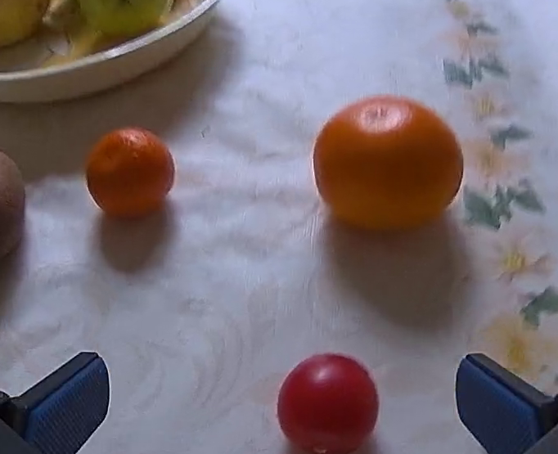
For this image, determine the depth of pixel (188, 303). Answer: roughly 0.223 meters
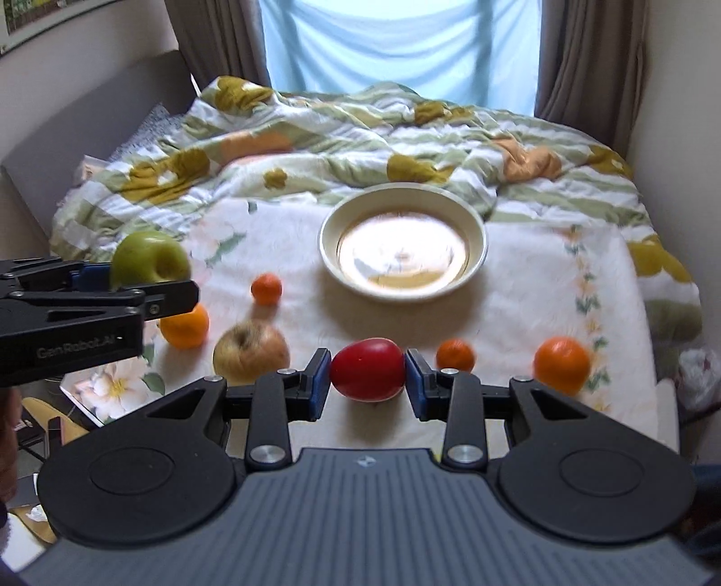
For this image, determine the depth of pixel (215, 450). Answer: roughly 0.054 meters
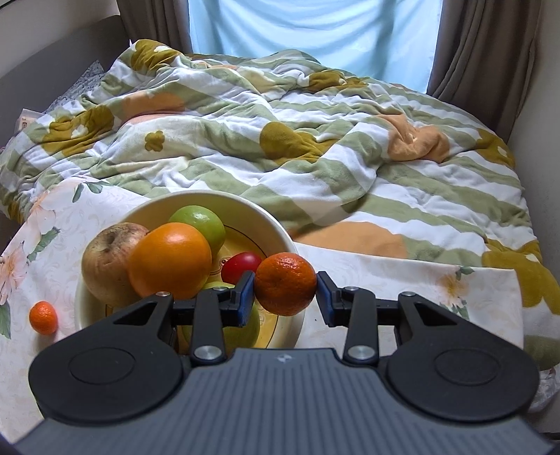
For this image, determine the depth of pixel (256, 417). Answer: roughly 0.038 meters
